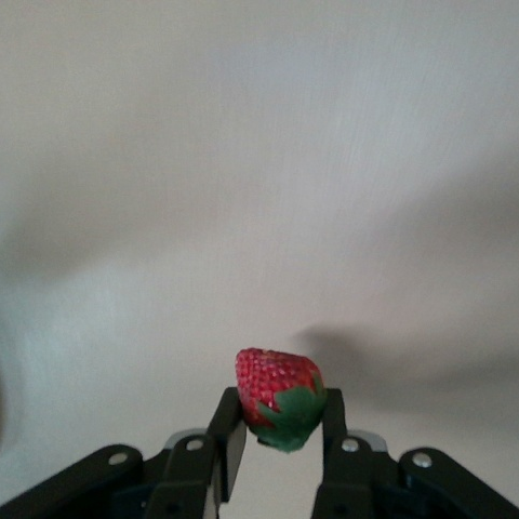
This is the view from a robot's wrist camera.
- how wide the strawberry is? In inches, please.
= 1.1
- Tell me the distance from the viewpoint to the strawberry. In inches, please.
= 5.3
